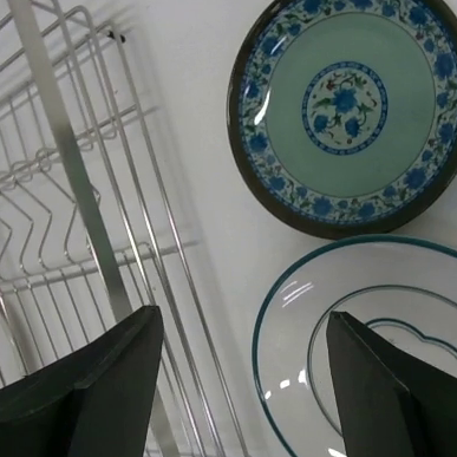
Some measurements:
What distance along the pointing axis separates the jaws from the plate at <352, 95>?
About 165 millimeters.

Tool tip moves 190 millimeters along its heading. Still short of the rack at <56, 224> afterwards?
Yes.

In the left-right direction, how far is the plate at <352, 95> from the fingers?
Right by 64 millimeters.

Does the end effector have to travel left to line up with the rack at <56, 224>?
Yes.

